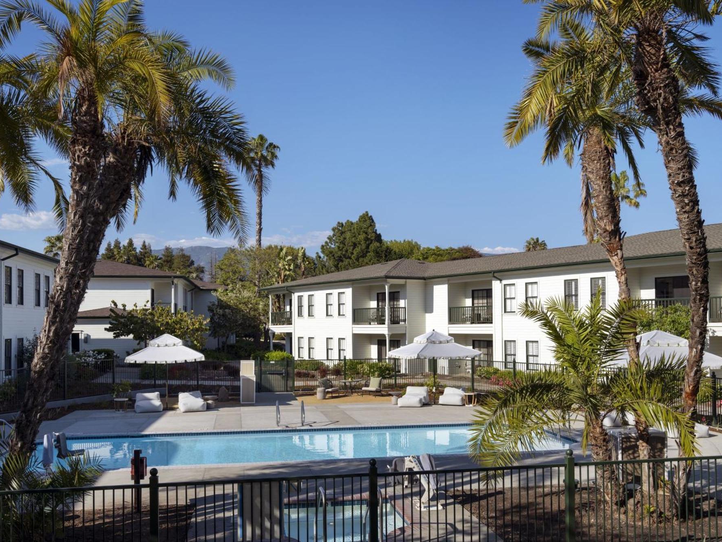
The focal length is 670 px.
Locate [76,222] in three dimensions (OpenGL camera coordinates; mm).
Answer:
(-4564, 775, -10622)

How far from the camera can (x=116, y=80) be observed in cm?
1114

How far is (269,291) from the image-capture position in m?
51.2

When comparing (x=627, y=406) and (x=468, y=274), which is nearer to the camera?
(x=627, y=406)

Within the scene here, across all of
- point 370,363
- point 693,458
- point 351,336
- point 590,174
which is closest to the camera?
point 693,458

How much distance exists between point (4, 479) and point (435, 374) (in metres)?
21.7

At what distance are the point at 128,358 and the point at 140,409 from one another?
1950 mm

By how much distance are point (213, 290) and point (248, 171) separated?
46729 mm

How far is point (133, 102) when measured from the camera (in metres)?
11.7

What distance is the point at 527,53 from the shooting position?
17.2 m

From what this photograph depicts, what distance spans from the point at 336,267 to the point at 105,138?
68.4 meters

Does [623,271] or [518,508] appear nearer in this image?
[518,508]

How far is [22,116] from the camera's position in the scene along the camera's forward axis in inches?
477

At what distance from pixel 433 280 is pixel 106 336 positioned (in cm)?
2163

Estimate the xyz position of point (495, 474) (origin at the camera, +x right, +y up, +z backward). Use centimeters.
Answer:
(182, -276, -912)

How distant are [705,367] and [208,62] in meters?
15.8

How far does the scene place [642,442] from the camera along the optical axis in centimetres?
1158

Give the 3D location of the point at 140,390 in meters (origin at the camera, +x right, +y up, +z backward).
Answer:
(-9.41, -5.09, -28.35)

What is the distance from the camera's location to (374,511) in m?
8.81

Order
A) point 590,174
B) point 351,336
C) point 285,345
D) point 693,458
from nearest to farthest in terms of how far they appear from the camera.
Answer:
point 693,458 < point 590,174 < point 351,336 < point 285,345

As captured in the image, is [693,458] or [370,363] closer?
[693,458]

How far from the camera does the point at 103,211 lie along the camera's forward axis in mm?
10864

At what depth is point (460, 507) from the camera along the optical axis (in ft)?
38.8
